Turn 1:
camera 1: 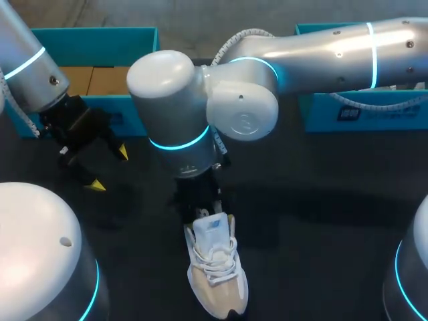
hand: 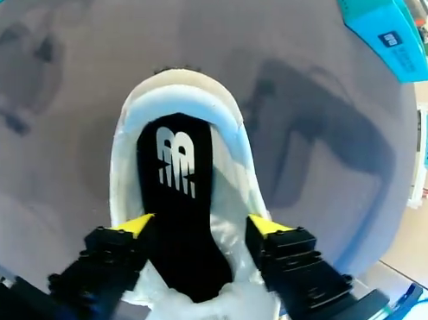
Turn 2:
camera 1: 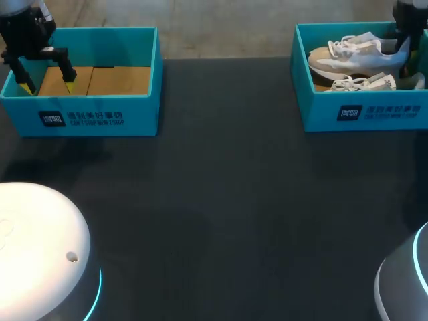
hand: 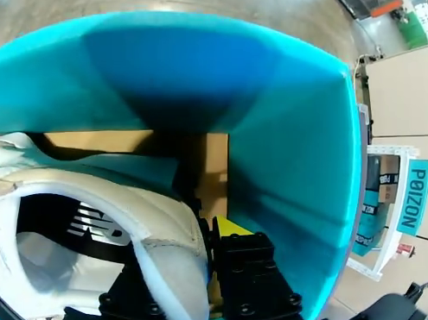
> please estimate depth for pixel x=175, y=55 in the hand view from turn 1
6.4 inches.
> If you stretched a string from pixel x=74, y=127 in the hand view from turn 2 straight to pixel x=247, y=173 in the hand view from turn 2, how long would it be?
6.2 inches.
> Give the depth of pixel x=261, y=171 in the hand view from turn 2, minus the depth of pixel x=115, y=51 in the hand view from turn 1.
-0.9 inches.
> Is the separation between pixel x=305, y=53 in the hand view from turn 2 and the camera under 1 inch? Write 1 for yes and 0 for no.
0
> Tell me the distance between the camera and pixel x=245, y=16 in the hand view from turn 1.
6.8 inches.
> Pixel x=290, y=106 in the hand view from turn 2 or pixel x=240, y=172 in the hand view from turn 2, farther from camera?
Pixel x=240, y=172 in the hand view from turn 2.
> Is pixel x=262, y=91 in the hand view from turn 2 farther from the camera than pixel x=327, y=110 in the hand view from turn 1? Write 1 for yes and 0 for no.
0
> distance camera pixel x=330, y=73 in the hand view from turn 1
8.4 inches.
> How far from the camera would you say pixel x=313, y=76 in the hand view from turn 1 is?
8.1 inches.
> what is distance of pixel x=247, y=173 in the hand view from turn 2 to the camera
5.7 inches.
